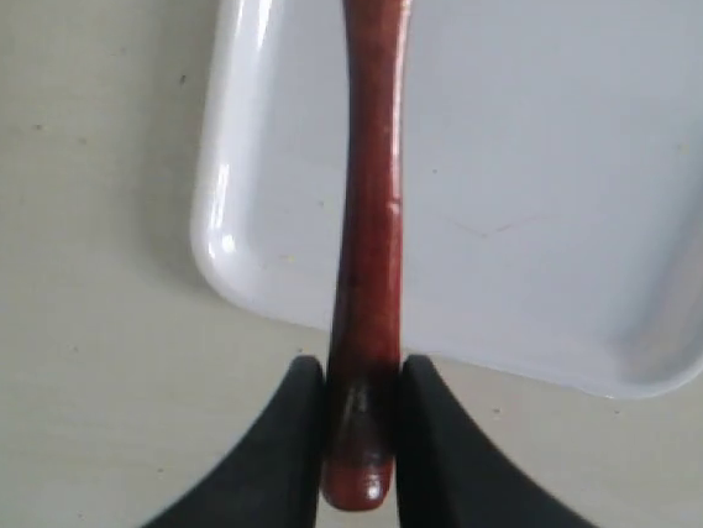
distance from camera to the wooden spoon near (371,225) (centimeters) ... 11
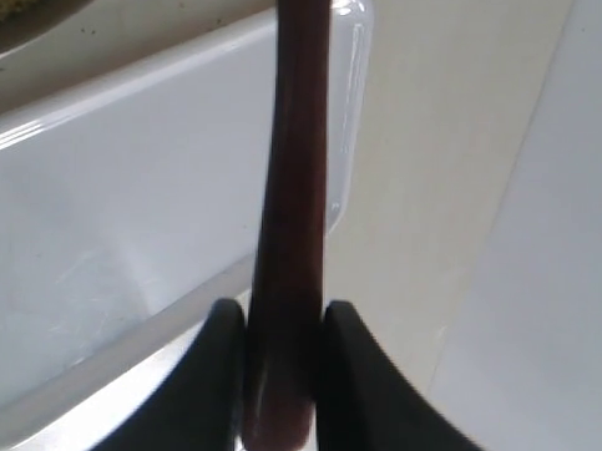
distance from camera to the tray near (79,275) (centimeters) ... 30
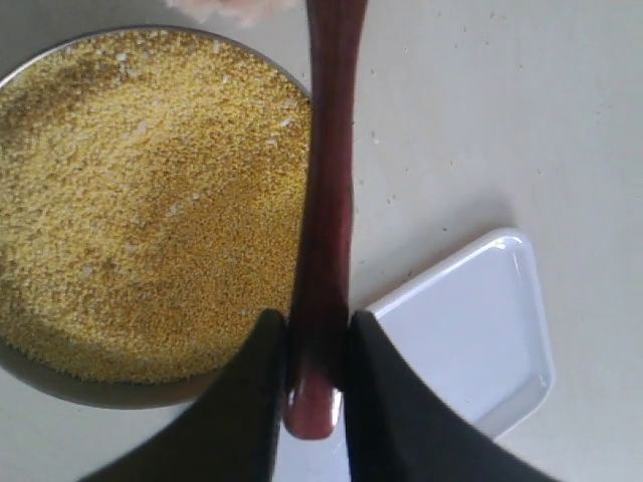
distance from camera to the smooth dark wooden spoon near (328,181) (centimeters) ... 11
